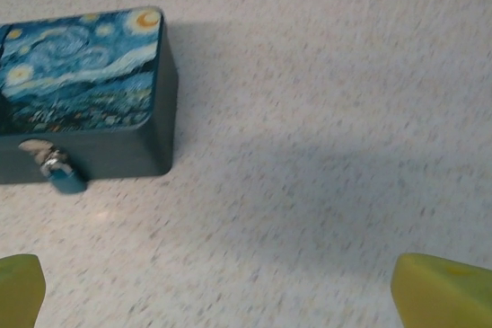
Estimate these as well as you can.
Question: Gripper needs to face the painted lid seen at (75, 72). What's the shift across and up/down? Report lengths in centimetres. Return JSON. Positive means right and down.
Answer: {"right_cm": -10.7, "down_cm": 0.0}

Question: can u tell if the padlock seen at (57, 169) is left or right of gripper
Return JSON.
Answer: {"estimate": "left"}

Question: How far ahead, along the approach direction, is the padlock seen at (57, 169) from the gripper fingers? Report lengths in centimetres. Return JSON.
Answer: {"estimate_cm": 16.4}

